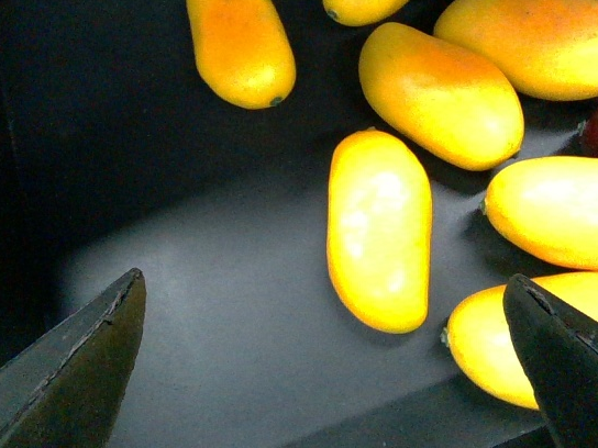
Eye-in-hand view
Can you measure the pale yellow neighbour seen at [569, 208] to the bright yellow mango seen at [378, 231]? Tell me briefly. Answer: Around 9.7 cm.
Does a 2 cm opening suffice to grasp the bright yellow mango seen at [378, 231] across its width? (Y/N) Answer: N
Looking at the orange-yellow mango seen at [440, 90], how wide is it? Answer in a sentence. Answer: It's about 6.5 cm across.
